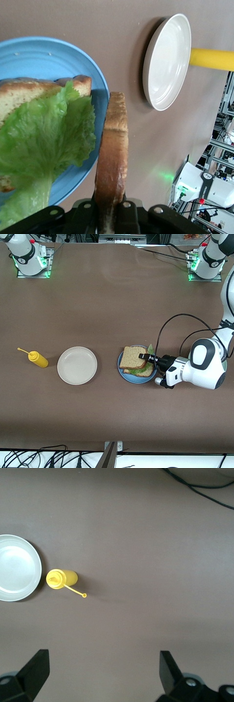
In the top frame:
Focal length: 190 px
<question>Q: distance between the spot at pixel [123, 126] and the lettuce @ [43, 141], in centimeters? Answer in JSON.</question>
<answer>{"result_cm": 9.0}</answer>
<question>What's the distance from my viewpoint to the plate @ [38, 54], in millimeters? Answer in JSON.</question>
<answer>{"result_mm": 187}</answer>
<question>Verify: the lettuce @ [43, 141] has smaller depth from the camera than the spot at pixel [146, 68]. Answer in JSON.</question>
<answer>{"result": true}</answer>
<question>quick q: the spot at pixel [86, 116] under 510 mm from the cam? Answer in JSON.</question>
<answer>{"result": true}</answer>
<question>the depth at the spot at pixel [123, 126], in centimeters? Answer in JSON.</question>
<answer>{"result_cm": 12.6}</answer>
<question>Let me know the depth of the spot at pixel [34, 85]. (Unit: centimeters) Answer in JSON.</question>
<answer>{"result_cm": 18.1}</answer>
